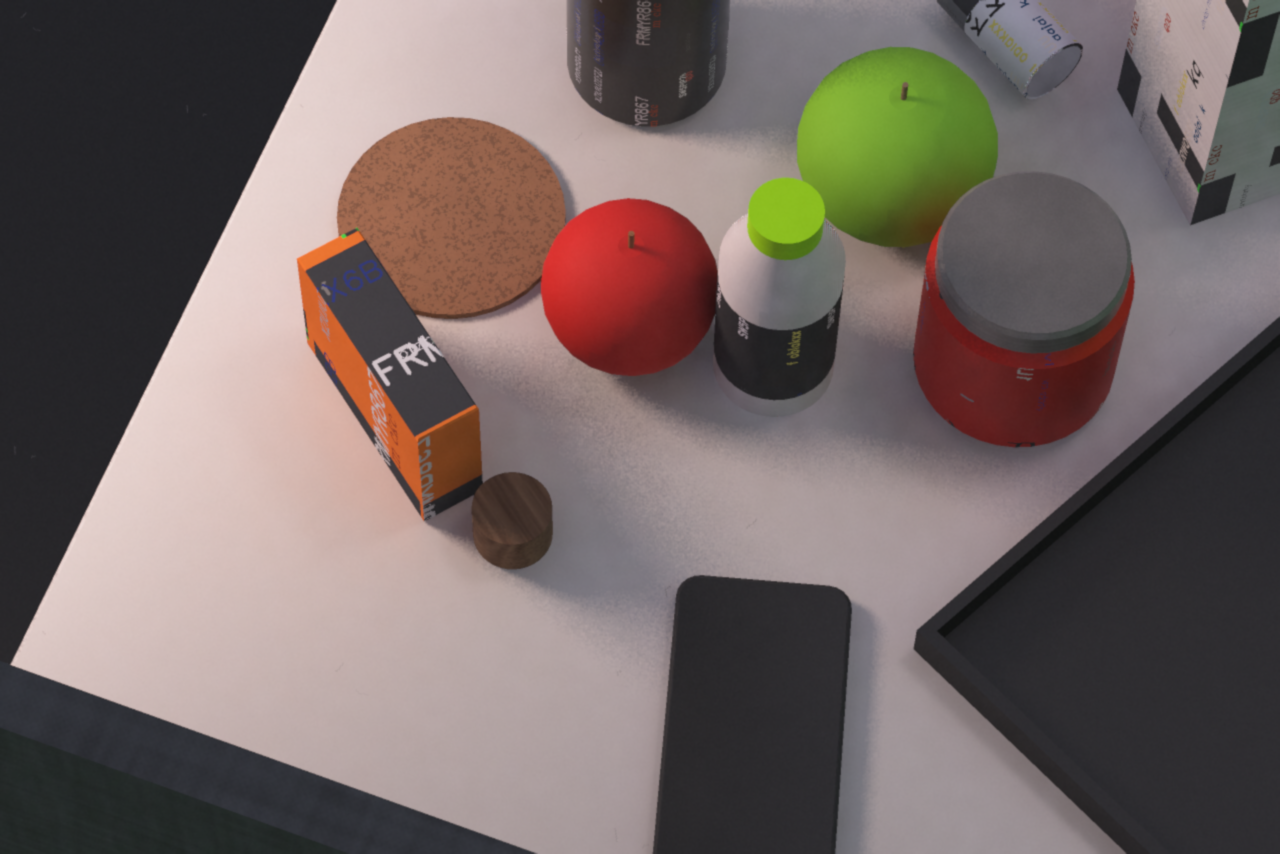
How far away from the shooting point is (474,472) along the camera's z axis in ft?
5.410

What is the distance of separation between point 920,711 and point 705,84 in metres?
0.294

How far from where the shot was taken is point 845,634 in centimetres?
163.1

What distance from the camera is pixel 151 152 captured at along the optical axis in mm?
2672

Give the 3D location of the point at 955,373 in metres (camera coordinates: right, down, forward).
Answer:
(0.128, -0.022, 1.641)

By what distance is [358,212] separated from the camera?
172.4cm

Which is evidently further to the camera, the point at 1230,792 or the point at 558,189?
the point at 558,189

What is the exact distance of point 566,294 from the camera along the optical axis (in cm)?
164.8

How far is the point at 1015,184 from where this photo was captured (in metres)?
1.629

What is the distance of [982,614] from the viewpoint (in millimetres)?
1642

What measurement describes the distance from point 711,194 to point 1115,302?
0.687ft

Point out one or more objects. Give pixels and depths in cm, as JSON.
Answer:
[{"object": "bottle", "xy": [778, 301], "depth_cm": 160.4}, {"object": "jar", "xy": [1023, 309], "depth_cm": 160.3}]

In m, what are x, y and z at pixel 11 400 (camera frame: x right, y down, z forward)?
(-0.401, -0.017, 2.585)

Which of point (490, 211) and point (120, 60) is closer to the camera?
point (490, 211)

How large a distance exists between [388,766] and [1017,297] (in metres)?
0.311

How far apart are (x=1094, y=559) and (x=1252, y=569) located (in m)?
0.064

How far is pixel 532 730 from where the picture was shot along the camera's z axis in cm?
161.9

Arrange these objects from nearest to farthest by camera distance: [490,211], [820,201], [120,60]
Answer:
[820,201], [490,211], [120,60]
